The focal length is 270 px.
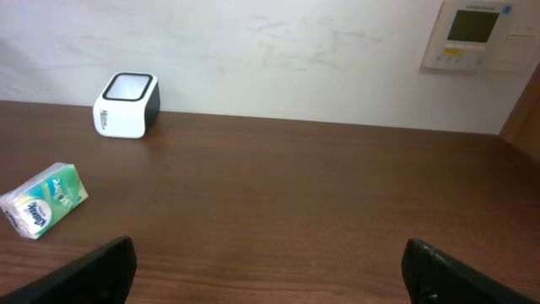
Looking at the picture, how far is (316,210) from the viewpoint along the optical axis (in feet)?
1.21

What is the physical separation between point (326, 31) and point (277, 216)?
15.05 inches

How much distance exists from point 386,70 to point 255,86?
0.28 metres

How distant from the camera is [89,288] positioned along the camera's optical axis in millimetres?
72

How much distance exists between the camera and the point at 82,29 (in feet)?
1.76

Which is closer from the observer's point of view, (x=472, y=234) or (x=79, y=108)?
(x=472, y=234)

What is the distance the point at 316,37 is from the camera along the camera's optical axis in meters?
0.54

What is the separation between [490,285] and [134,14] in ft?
2.06

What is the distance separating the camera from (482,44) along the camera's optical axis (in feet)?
1.78

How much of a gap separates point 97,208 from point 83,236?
4.6 centimetres

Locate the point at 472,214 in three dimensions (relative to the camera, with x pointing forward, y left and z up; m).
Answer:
(0.386, -0.292, -0.090)

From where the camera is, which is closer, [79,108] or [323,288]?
[323,288]

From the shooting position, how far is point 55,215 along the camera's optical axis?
30.4cm

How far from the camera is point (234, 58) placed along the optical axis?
1.850ft

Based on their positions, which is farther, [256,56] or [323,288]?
[256,56]

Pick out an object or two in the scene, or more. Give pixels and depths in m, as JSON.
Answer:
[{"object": "control panel", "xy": [477, 35], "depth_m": 0.533}, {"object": "pack", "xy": [45, 200], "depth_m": 0.291}]

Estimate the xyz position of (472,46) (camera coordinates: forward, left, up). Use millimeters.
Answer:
(544, -412, 209)

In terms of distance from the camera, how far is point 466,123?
0.64 metres
